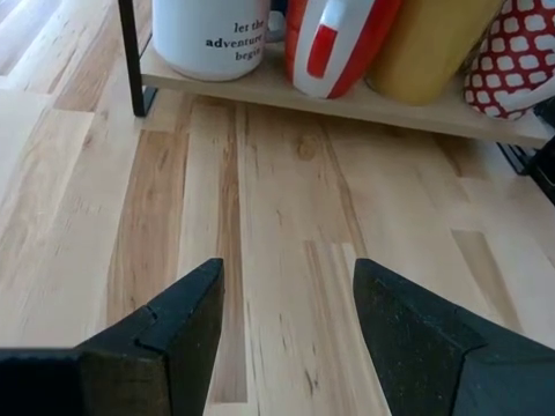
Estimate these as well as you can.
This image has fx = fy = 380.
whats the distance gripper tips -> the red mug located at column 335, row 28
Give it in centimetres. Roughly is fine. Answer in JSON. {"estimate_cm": 23}
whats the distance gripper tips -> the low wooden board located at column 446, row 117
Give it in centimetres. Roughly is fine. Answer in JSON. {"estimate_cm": 32}
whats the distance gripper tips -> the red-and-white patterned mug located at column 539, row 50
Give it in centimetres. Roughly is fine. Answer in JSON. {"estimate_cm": 34}
